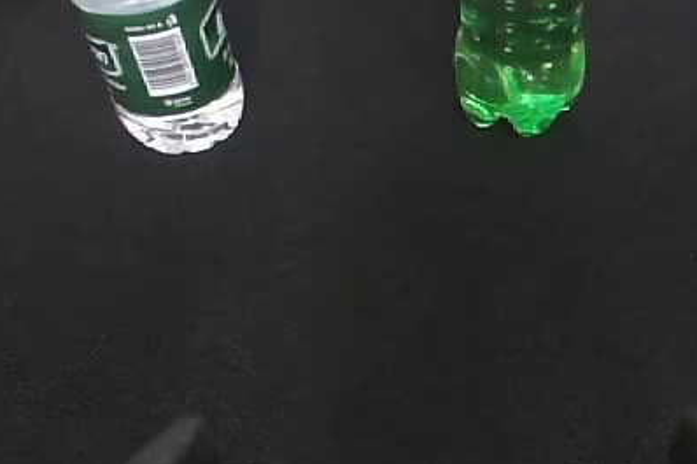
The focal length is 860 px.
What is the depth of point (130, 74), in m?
0.348
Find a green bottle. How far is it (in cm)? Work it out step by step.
Pixel: (526, 18)
Opposite edges: (457, 25), (585, 25)
Size in pixels = 585 - 457 = 128 px
True size: about 5.8 cm
Depth = focal length * true size / size in pixels = 860 * 5.8 / 128 = 39.0 cm
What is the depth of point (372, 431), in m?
0.321
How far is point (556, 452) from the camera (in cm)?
31.6
